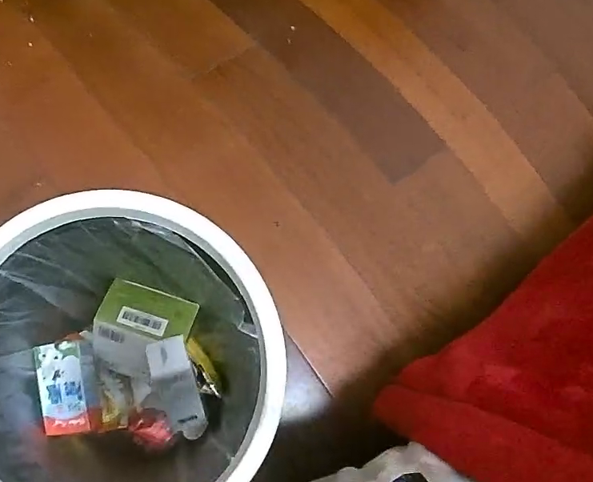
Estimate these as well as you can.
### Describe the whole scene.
A round bin with a white rim and a dark liner stands on a reddish-brown wooden floor, seen from above. Inside it are discarded boxes and wrappers, including a green one with a barcode. Bright red fabric lies at the right, with something whitish at the bottom edge.

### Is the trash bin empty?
No, there are several pieces of packaging inside it.

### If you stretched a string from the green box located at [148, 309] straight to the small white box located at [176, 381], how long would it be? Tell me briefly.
Straight line: 6.8 cm.

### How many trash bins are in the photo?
There is one trash bin.

